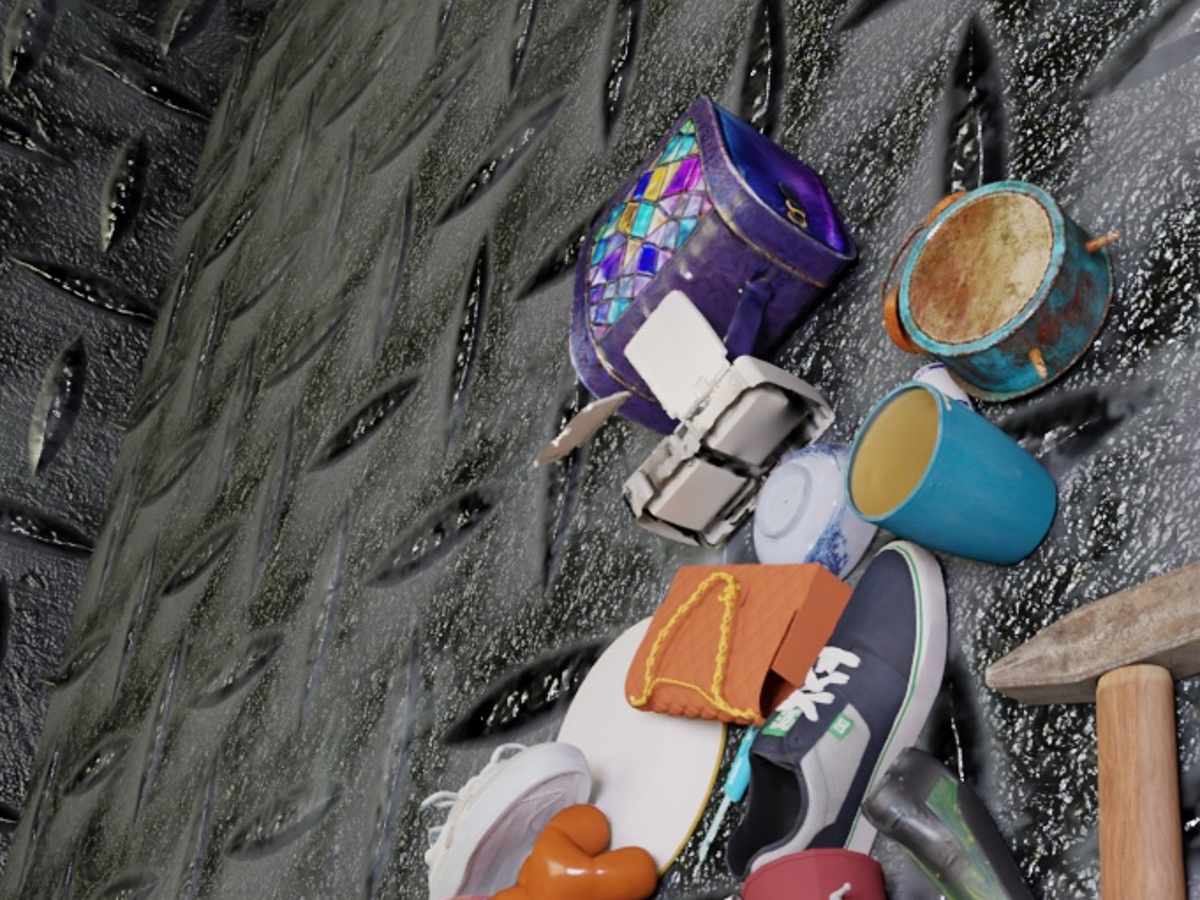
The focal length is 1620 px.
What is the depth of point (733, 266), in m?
1.171
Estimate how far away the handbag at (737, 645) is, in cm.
108.4
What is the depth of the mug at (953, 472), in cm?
94.3
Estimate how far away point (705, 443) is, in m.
1.075
